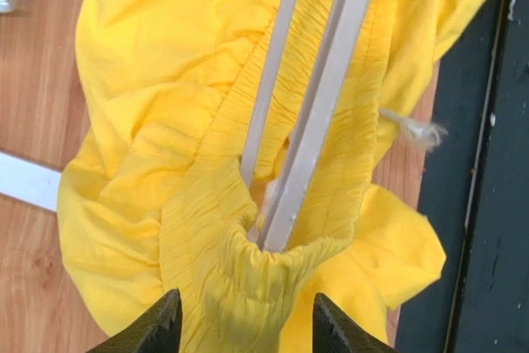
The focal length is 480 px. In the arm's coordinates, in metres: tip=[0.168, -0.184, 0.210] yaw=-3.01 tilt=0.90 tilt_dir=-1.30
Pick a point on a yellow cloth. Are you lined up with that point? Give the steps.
Yellow cloth: at (155, 99)
Going straight down, the gripper lands at: (296, 276)
Error right in the picture ≈ -0.081 m
Error up in the picture ≈ 0.109 m
Picture right, in the arm's axes = (cos(yaw), sin(yaw)) = (cos(-3.01), sin(-3.01)) = (-0.991, -0.131)
Picture up, in the arm's axes = (-sin(yaw), cos(yaw)) = (0.131, -0.991)
Move = error right · picture right + error up · picture up = -0.081 · (-0.991, -0.131) + 0.109 · (0.131, -0.991) = (0.095, -0.097) m
Target = tip + move = (0.168, -0.184) + (0.095, -0.097) = (0.263, -0.281) m
Distance to move = √(0.095² + (-0.097)²) = 0.136 m
Lined up (within 0.02 m)? 0.136 ≥ 0.02, so no
